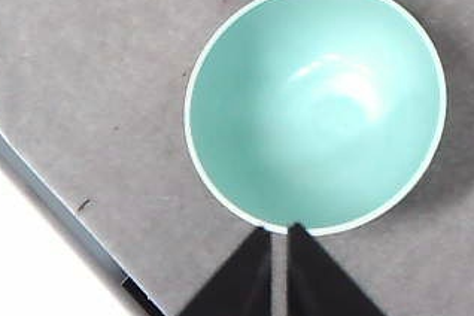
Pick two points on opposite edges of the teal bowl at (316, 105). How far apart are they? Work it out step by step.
Actual size ≈ 12.3 cm
Edges: (185, 108), (446, 108)
Apparent size = 446 - 185 = 261 px
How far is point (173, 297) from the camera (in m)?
0.35
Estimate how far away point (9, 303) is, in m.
0.37
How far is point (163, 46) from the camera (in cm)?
39.9
